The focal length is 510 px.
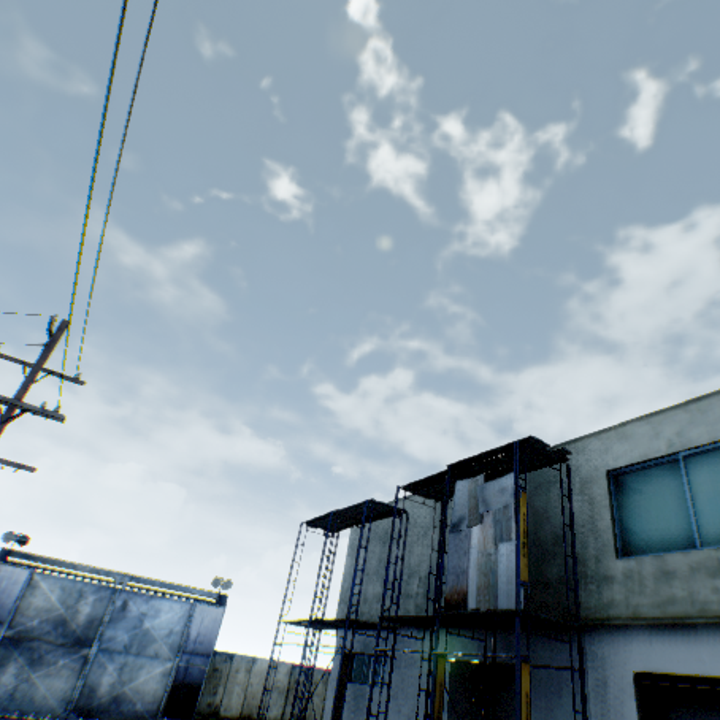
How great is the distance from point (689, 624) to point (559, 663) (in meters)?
3.91

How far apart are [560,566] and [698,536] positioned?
4067 mm

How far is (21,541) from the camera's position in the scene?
2745 cm

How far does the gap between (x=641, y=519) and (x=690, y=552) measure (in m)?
1.63

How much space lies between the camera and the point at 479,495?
14462 millimetres

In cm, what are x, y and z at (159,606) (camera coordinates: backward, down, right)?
(-2913, 1323, -1060)

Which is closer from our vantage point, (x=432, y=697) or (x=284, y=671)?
(x=432, y=697)

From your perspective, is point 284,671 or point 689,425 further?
point 284,671

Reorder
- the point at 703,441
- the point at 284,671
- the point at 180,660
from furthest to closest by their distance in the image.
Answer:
the point at 284,671 > the point at 180,660 > the point at 703,441

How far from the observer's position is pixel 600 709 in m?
12.2

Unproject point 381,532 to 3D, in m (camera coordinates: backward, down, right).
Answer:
(-23.96, 7.93, 1.14)

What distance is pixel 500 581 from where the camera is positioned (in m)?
12.8

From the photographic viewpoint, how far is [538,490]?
16.3 meters

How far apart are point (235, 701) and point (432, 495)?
63.7 feet

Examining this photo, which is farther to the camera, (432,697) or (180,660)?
(180,660)

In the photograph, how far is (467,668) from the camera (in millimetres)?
17439

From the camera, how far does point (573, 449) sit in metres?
15.6

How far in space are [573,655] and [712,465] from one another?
6.15 m

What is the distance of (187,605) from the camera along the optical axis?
97.8 feet

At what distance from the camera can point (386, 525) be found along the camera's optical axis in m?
23.8

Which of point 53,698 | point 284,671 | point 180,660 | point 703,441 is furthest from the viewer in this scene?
point 284,671

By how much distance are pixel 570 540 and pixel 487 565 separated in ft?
9.73

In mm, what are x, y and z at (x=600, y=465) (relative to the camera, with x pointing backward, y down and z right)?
(-14496, 3075, 7088)
